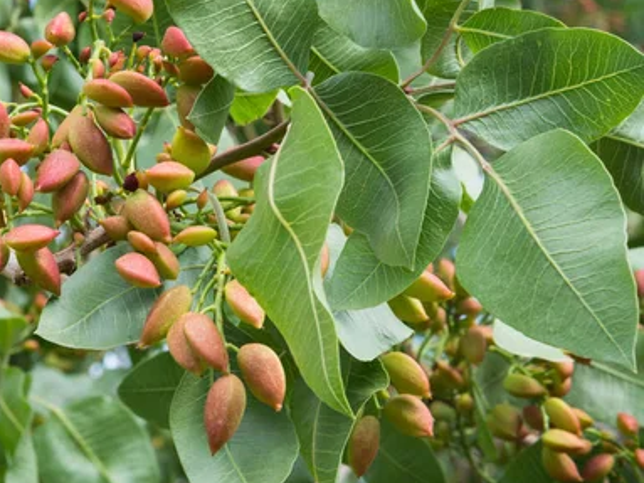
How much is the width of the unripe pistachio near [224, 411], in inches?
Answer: 0.4 in
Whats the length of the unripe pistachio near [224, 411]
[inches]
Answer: 0.9 in
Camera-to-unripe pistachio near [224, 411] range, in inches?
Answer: 18.2 in
